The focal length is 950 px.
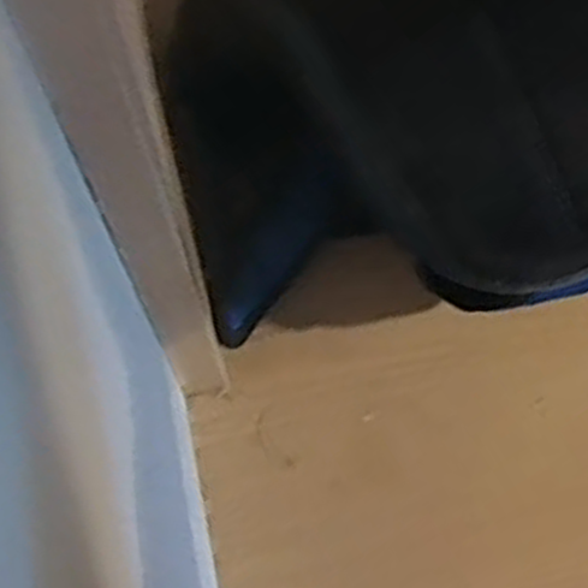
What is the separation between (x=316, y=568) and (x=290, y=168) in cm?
21.4

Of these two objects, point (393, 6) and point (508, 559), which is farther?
point (393, 6)

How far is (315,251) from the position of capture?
537 mm

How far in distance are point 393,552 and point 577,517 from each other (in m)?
0.10

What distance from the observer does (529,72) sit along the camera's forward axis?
0.54 meters

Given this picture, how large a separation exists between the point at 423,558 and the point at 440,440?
65 mm

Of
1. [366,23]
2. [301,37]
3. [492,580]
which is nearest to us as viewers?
[301,37]

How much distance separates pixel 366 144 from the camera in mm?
392

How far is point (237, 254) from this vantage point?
51.2 centimetres

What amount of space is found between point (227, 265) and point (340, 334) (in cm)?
7.7

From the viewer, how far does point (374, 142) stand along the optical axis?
0.39m

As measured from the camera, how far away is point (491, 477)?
0.50 metres

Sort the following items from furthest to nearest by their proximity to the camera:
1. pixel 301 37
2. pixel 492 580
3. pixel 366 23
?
pixel 366 23 > pixel 492 580 > pixel 301 37

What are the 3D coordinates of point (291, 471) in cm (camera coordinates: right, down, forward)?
(0.0, 9.3, 49.9)

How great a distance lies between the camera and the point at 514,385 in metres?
0.52

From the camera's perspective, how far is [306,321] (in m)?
0.54

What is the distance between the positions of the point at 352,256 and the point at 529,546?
187 mm

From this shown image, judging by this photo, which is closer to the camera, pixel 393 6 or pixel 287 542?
pixel 287 542

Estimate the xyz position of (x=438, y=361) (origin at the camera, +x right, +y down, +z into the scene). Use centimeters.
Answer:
(8.2, 3.8, 53.0)

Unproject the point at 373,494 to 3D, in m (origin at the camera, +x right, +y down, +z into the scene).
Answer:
(0.042, 0.106, 0.497)

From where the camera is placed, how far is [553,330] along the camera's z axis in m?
0.53

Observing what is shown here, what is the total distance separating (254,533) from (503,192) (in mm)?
208

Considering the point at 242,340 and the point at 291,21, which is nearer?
the point at 291,21
